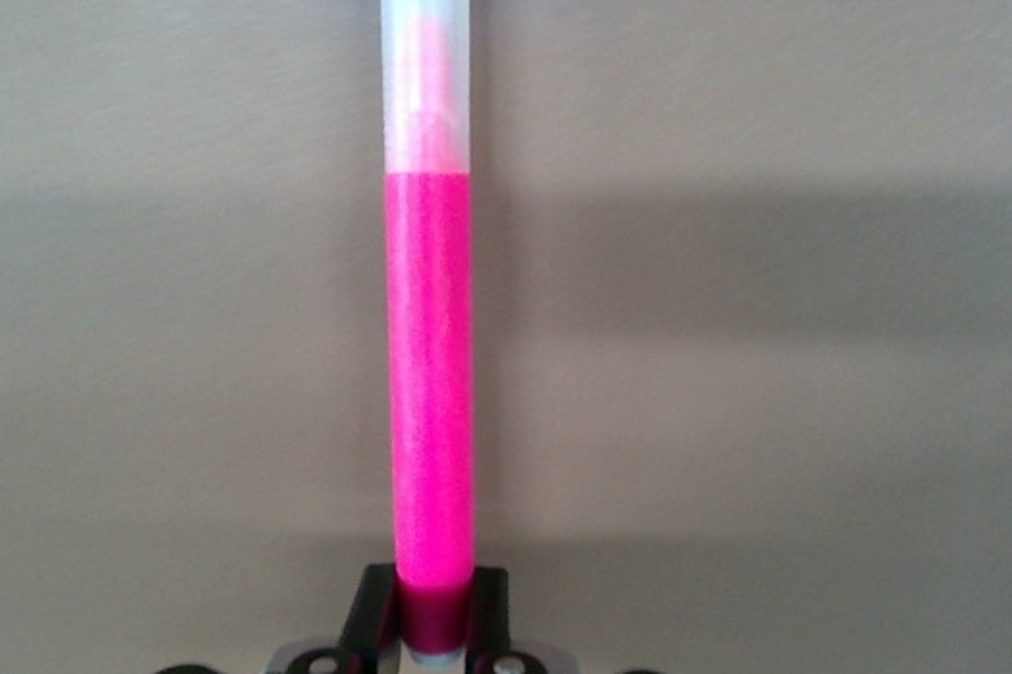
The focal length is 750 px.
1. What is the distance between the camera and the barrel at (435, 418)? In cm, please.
13.4 cm
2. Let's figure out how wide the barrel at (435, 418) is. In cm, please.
1.5 cm
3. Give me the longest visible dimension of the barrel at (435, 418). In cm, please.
9.0 cm
